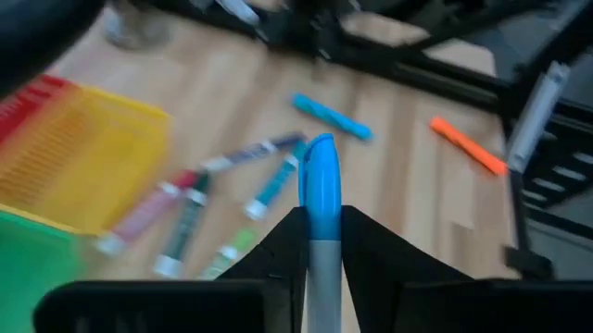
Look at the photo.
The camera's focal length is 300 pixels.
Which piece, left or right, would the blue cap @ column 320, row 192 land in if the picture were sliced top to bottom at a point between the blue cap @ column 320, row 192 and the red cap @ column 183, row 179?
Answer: right
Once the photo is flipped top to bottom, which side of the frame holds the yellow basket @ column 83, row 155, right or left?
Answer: left
